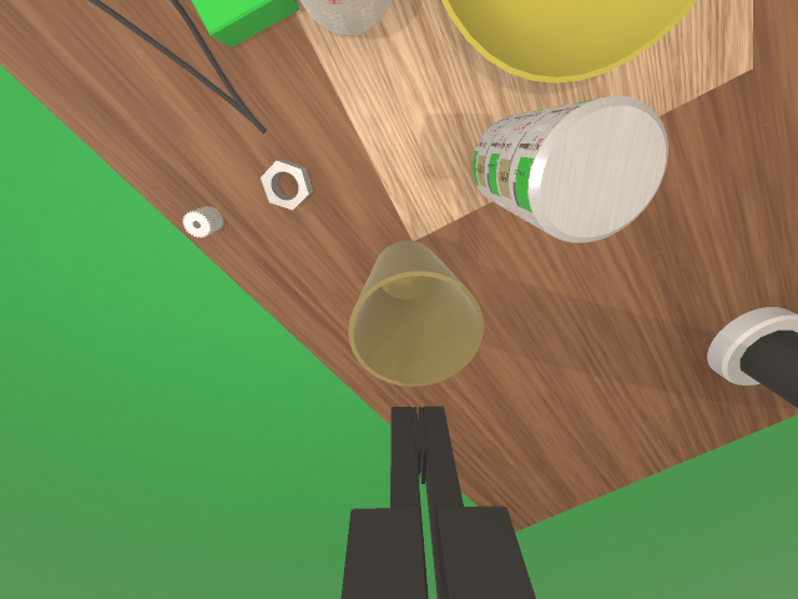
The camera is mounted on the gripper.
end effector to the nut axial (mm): 170
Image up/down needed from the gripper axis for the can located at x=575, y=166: up
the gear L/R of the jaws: left
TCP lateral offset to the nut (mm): left: 101
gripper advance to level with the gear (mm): 157
